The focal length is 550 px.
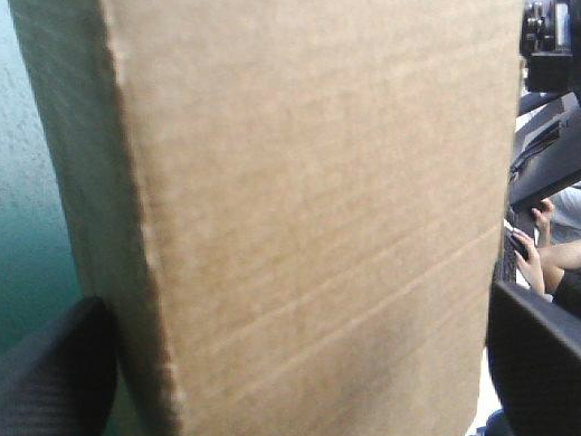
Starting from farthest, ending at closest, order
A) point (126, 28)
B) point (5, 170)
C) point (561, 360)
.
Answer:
point (5, 170) > point (561, 360) > point (126, 28)

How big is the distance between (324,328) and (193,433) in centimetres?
3.1

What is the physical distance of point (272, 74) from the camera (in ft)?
0.271

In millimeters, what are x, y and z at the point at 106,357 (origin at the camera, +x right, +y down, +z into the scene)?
(-38, 28, 116)

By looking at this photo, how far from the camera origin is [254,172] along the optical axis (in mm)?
86

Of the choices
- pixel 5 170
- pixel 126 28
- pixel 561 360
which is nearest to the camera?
pixel 126 28

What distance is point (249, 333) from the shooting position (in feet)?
0.320

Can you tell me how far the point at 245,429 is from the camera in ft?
0.345

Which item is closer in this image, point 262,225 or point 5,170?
point 262,225

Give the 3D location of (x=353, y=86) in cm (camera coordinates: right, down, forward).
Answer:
(1.1, -2.3, 9.4)

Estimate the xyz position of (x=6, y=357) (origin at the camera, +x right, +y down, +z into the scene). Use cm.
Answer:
(-4.6, 2.3, 9.3)

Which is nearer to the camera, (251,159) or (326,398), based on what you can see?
(251,159)

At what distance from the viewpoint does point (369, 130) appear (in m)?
0.101

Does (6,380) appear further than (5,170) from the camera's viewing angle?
No

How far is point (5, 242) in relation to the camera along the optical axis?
0.295 m

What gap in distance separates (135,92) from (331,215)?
0.145 feet

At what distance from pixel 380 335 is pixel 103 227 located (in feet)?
0.210

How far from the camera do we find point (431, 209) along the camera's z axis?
0.122m

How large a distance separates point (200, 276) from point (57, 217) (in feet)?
0.884

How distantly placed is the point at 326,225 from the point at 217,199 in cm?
2.5

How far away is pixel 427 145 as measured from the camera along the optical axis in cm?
11.4

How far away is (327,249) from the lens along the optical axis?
104 millimetres
